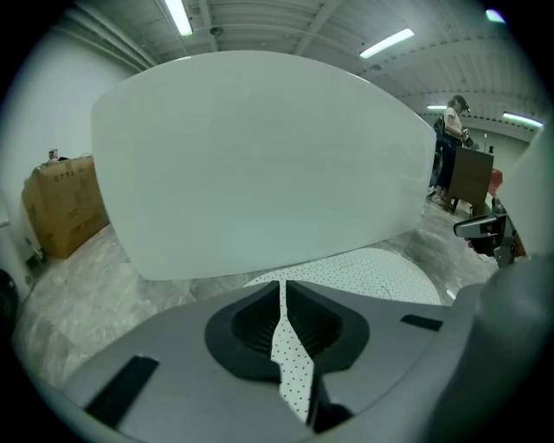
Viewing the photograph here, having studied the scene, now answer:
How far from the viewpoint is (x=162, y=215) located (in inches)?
10.03

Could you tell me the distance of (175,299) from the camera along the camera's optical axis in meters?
0.276

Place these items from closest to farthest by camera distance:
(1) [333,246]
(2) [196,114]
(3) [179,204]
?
(2) [196,114] → (3) [179,204] → (1) [333,246]

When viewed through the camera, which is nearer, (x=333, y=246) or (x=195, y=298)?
(x=195, y=298)

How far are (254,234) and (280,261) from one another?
0.134m

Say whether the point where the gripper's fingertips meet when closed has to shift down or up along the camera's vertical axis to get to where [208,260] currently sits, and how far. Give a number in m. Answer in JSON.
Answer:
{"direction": "down", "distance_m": 0.061}

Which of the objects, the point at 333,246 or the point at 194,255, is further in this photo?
the point at 333,246

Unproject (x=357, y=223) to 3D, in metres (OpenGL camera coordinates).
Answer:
(0.275, -0.013, -0.422)

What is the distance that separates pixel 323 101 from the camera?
229mm

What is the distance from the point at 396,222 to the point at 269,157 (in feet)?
2.121

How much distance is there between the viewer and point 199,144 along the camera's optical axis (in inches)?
8.53

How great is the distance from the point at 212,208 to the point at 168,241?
0.165 metres

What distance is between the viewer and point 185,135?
0.660 feet

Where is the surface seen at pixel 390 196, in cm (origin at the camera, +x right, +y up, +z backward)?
(43.7, 9.1, -41.7)

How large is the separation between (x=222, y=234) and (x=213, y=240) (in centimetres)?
3.4

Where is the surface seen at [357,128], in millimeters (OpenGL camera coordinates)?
(206, 242, -273)

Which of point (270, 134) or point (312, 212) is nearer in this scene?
point (270, 134)

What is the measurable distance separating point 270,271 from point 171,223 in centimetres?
30.9

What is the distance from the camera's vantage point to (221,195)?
274 millimetres

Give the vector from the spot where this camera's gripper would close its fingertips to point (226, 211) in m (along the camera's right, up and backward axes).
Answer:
(-0.131, 0.073, -0.183)

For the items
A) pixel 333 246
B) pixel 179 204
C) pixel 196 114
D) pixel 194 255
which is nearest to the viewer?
pixel 196 114

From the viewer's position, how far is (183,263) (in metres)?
0.323

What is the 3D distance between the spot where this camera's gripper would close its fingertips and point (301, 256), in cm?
32.1

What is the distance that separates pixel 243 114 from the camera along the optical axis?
0.698 feet

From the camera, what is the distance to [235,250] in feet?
1.132

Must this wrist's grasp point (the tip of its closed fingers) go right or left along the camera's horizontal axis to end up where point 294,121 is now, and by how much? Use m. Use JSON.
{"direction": "right", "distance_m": 0.025}

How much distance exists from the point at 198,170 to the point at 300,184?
0.232m
